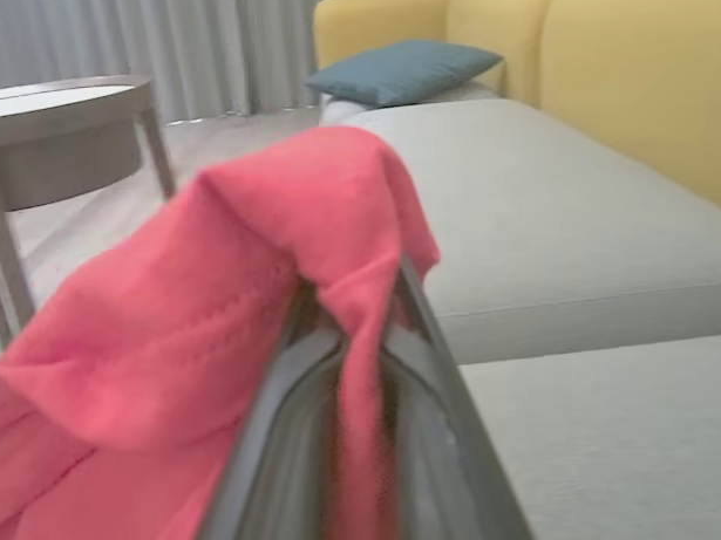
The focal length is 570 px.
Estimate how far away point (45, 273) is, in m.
1.684
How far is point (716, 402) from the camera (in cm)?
40.4
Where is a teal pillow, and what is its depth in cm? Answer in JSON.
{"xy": [389, 76], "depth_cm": 173.7}
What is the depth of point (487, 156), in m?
1.069
